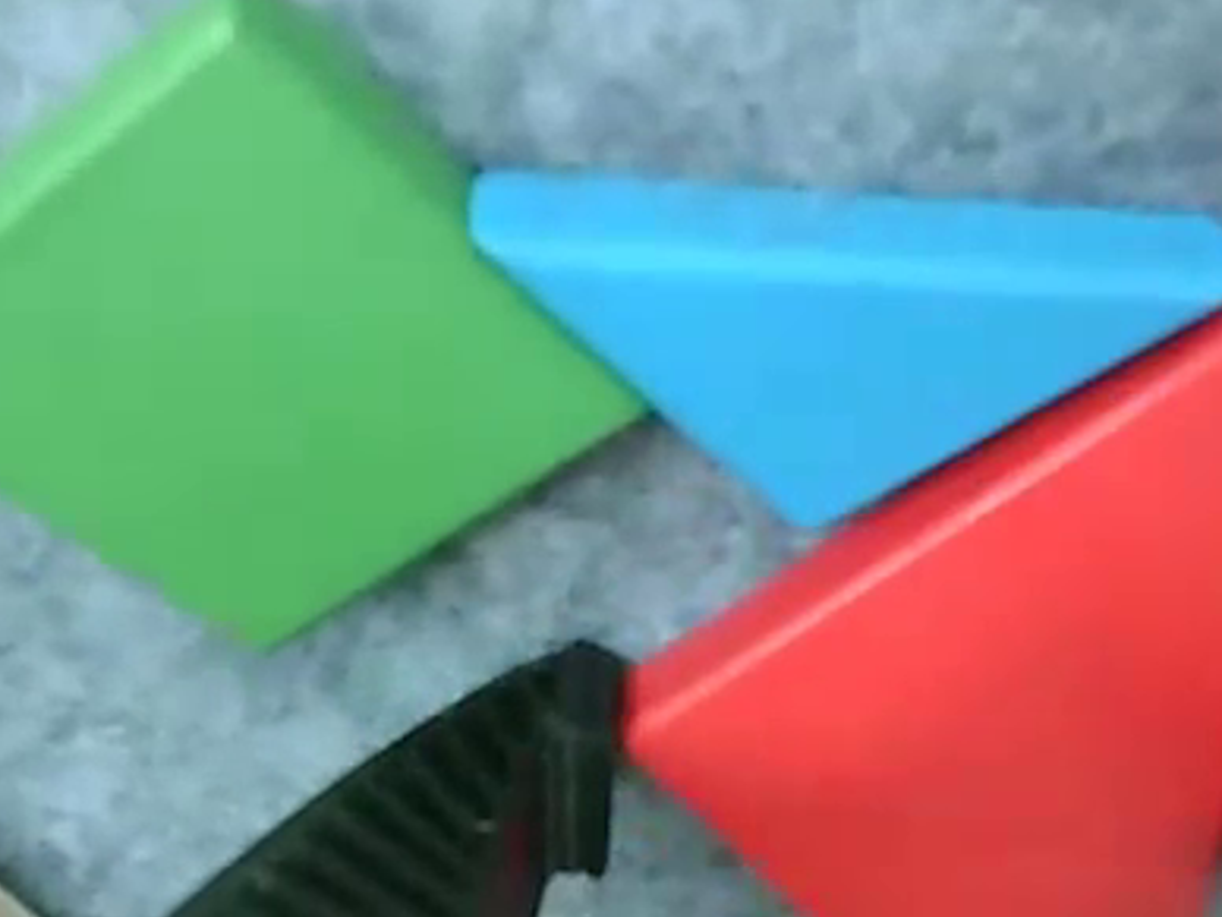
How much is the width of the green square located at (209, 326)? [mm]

35

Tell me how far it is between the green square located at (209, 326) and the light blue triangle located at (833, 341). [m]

0.038

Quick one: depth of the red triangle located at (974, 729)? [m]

0.105

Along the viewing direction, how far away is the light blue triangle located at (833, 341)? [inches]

3.5

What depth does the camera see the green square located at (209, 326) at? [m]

0.085

